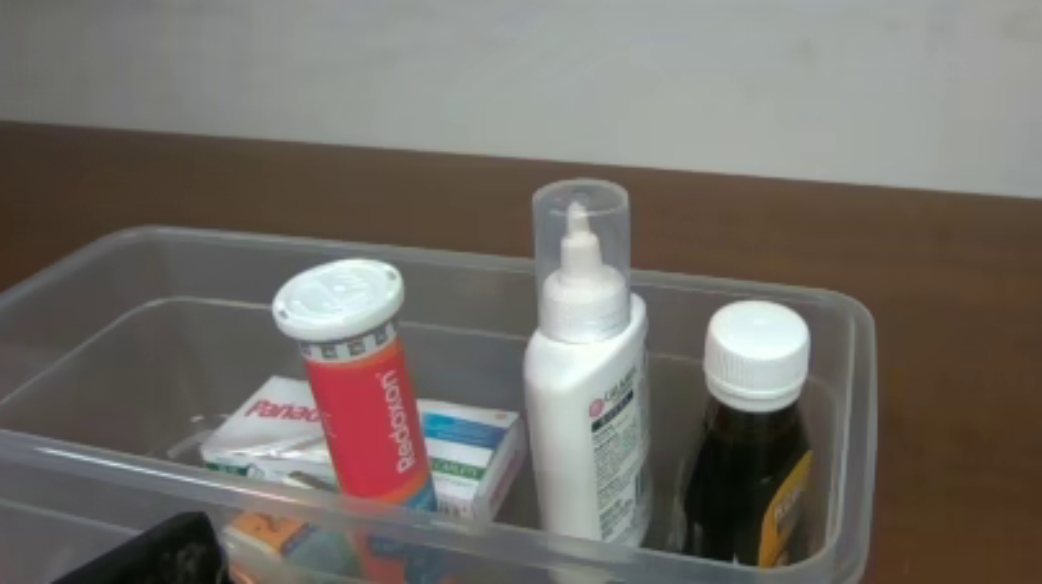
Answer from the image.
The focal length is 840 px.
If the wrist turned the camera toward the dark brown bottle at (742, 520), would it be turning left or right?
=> right
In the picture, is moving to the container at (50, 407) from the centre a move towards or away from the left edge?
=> towards
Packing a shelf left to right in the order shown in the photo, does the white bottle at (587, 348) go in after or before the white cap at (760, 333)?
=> before
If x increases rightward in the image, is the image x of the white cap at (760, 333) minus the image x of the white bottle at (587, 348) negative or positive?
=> positive
